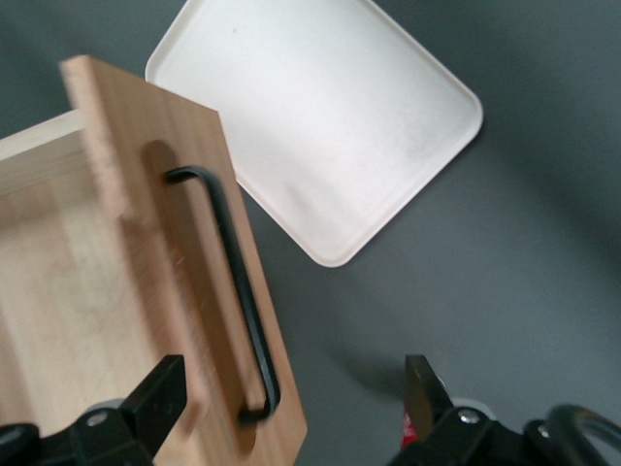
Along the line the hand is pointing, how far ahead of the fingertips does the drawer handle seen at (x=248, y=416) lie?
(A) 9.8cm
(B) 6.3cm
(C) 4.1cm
C
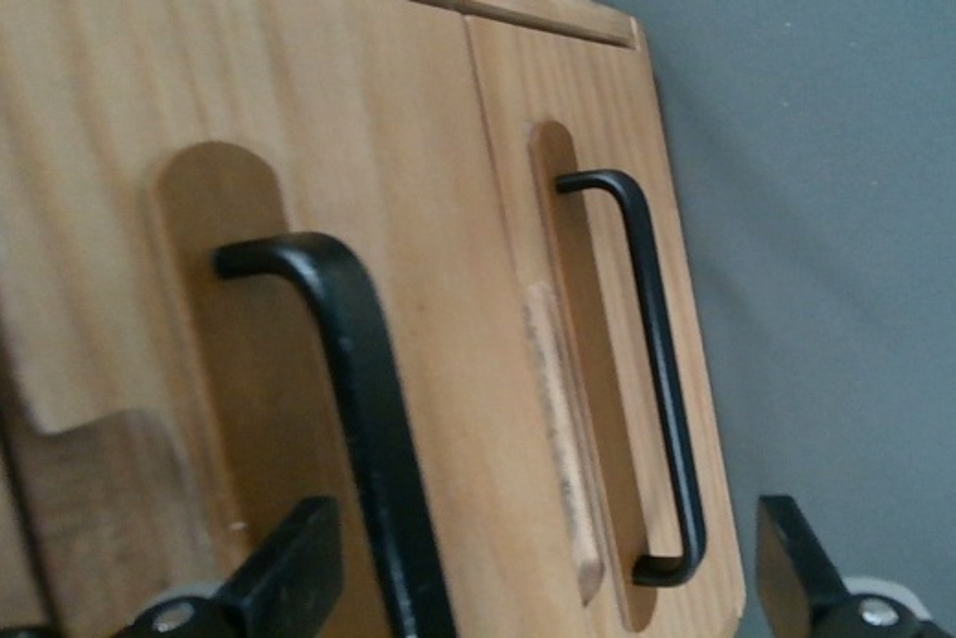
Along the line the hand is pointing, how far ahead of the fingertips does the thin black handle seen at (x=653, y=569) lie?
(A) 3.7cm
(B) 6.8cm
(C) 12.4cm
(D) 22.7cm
C
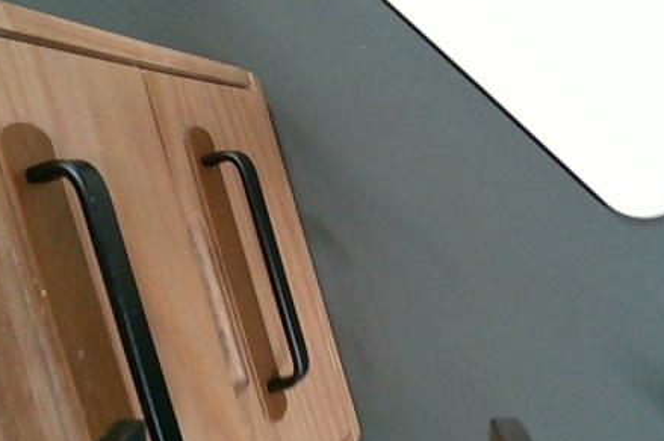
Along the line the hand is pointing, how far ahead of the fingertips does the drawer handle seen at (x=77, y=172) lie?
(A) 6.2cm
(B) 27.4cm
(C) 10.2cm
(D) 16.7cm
C
